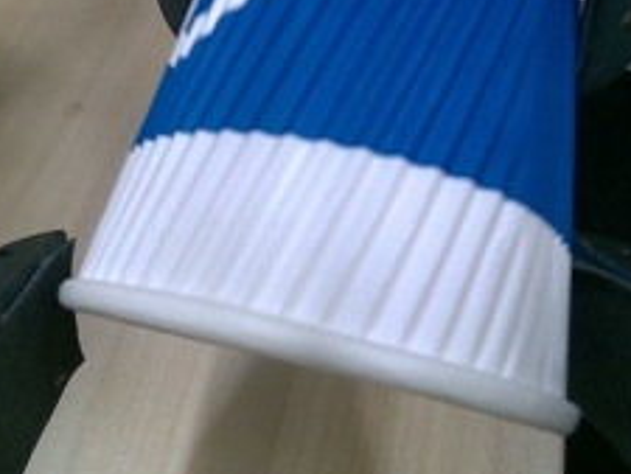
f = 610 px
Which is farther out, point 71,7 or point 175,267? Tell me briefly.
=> Of point 71,7 and point 175,267, the more remote from the camera is point 71,7.
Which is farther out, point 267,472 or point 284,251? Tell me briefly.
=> Of point 267,472 and point 284,251, the more remote from the camera is point 267,472.
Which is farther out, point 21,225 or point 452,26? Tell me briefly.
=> Of point 21,225 and point 452,26, the more remote from the camera is point 21,225.
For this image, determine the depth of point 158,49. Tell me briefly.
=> Relative to the camera, point 158,49 sits at a depth of 20.0 cm.
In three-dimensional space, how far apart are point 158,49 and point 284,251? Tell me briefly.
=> Point 284,251 lies at a distance from point 158,49 of about 15.6 cm.
